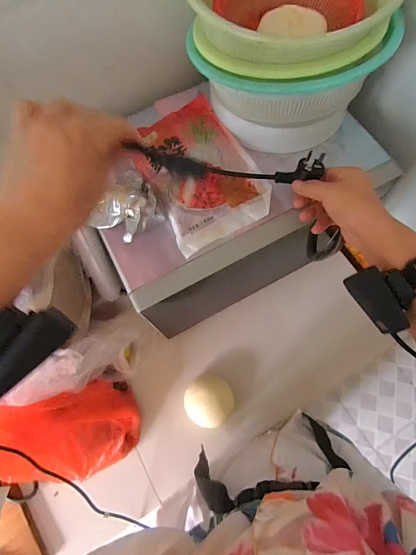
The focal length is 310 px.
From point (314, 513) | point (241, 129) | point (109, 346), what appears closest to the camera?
point (314, 513)

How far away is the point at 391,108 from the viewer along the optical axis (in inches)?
19.65

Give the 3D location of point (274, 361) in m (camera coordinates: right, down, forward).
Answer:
(0.145, 0.183, 0.671)

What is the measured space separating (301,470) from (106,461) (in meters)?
0.364

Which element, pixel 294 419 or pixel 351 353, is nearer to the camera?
pixel 294 419

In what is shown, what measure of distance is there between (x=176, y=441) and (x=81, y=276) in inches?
14.62

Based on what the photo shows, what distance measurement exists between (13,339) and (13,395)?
368mm

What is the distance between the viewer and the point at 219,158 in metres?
0.457

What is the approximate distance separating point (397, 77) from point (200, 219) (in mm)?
378

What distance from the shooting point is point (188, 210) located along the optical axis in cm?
43.2

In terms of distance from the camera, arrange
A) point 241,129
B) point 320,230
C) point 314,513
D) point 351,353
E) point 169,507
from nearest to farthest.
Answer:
point 314,513 → point 320,230 → point 169,507 → point 241,129 → point 351,353

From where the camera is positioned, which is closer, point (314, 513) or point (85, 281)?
point (314, 513)

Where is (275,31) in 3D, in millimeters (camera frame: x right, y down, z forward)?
(79, -285, 359)

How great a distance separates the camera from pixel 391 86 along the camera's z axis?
0.485 metres

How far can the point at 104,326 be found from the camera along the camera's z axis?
60.6cm

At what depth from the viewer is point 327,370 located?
0.657 meters

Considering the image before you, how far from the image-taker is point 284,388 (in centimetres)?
65.9

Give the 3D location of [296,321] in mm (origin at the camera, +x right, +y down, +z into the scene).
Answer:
(194, 97, 679)

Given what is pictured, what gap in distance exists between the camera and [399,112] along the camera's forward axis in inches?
19.51

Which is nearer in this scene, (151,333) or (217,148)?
(217,148)

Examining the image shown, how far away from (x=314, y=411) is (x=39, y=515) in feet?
3.436

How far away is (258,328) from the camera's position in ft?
2.232

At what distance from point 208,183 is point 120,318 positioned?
1.105ft
